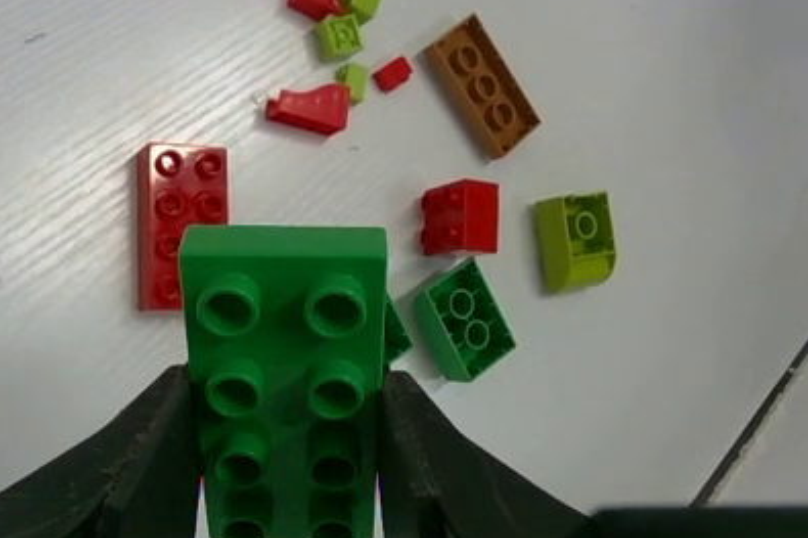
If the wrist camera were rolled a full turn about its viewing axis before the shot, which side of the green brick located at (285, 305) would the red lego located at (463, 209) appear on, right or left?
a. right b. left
a.
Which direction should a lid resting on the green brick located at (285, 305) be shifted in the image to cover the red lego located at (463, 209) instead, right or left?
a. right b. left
a.
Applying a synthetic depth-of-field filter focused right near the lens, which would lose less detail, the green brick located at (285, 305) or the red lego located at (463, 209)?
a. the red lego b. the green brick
b.
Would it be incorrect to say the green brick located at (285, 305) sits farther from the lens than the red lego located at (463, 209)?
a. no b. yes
b.
